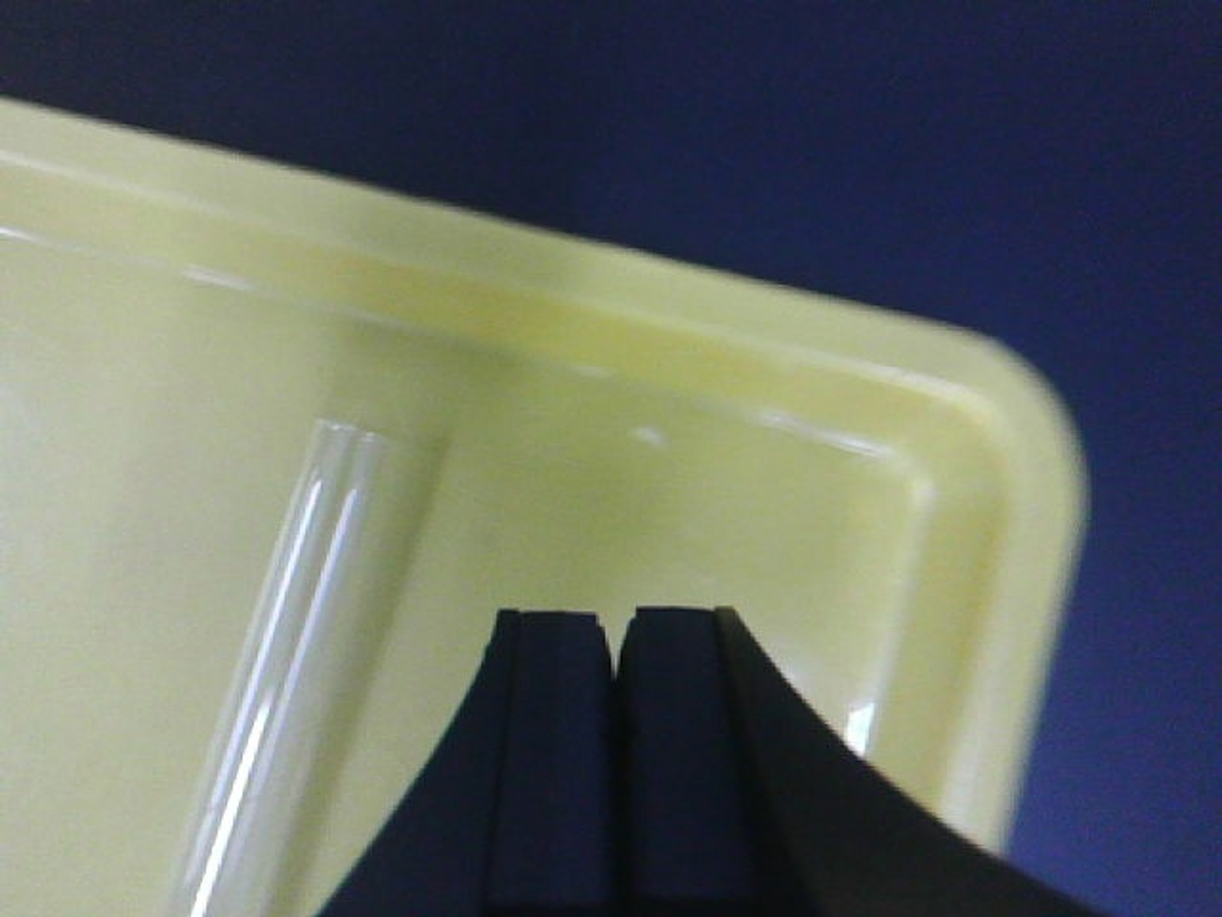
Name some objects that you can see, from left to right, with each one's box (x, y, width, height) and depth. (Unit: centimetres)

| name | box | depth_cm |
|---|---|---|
| yellow plastic tray | [0, 101, 1083, 816] | 23.7 |
| clear plastic tube | [166, 420, 220, 497] | 24.0 |

